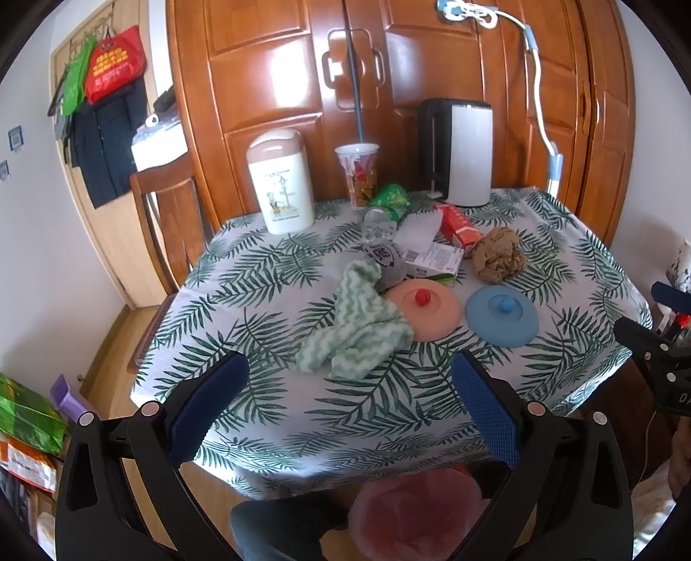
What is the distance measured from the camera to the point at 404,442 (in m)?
0.292

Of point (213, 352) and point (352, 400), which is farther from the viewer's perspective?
point (213, 352)

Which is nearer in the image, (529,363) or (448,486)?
(529,363)

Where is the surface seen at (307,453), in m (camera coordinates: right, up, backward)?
(-0.047, -0.227, -0.298)

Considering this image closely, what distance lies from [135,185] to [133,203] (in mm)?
558

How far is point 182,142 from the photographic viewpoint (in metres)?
0.701

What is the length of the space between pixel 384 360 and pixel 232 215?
55.8 cm

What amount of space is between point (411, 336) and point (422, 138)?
1.241 feet

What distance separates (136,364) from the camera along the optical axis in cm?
62.3

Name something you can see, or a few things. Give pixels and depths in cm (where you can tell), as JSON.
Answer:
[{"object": "green rag", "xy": [353, 332], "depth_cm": 24.9}, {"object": "canister", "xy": [280, 181], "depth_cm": 43.0}, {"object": "crumpled brown paper ball", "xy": [498, 254], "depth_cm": 29.8}, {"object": "crushed green can", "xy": [391, 200]}, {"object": "peach lid", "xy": [425, 309], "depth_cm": 28.8}, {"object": "clear plastic cup", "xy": [379, 224]}]

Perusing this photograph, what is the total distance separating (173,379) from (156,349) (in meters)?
0.073

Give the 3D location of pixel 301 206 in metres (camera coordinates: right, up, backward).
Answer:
(-0.076, 0.139, -0.473)

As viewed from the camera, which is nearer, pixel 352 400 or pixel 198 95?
pixel 352 400

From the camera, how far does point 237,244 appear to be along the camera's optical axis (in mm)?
498

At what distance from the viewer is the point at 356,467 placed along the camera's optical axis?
368 millimetres

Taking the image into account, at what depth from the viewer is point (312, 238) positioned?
18.43 inches

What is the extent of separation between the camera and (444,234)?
16.59 inches

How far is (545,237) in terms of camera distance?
0.389 m
